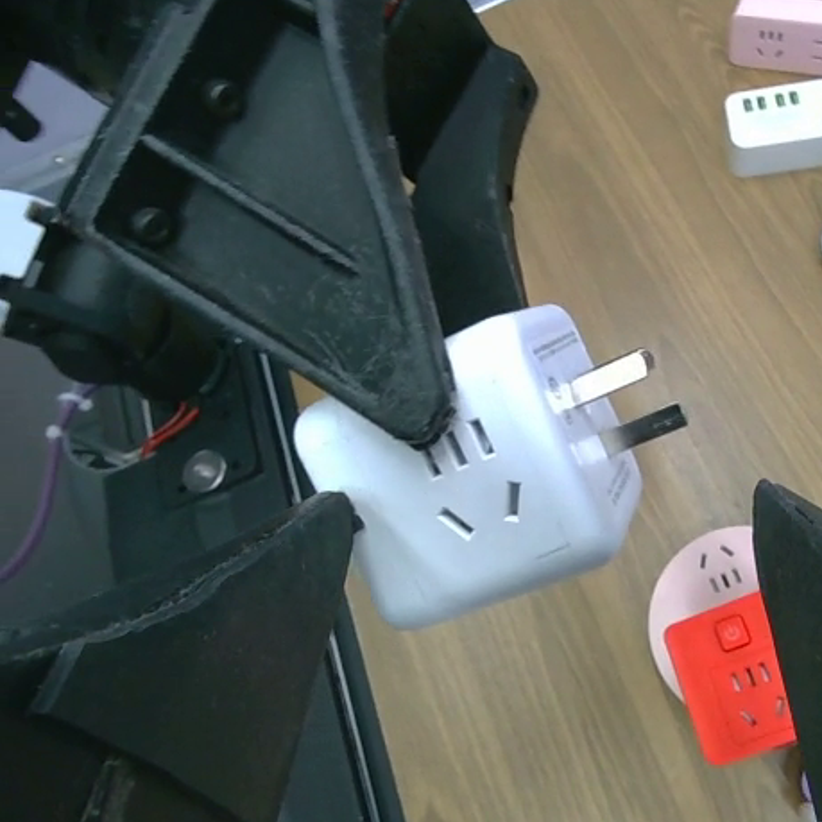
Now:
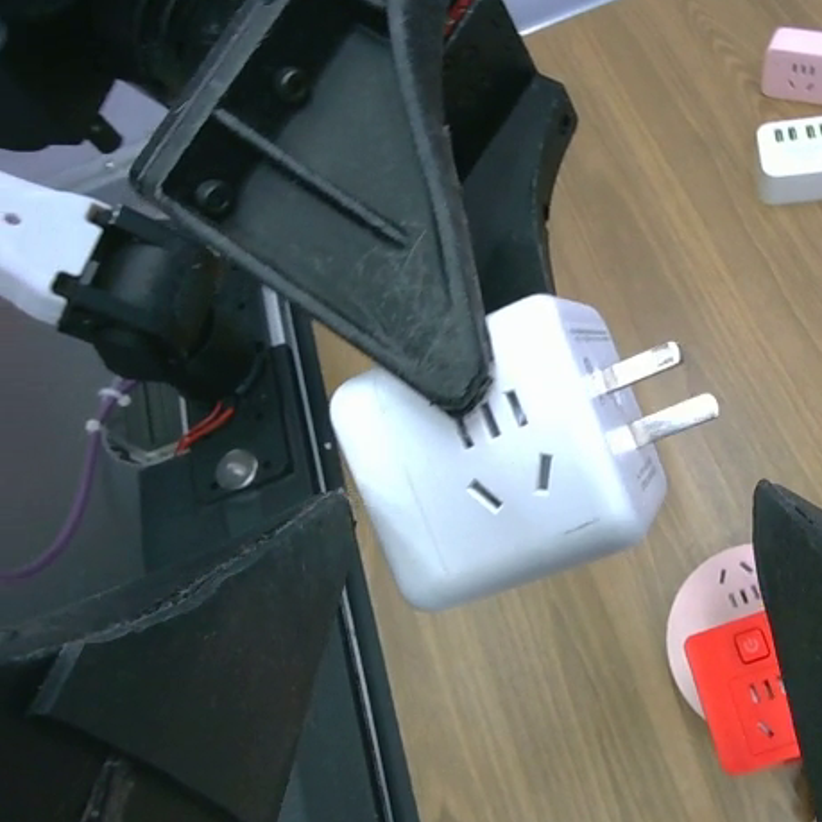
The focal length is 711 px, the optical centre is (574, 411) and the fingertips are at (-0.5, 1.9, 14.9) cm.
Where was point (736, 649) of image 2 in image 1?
[717, 636]
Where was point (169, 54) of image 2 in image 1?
[90, 47]
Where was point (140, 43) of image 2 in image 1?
[57, 23]
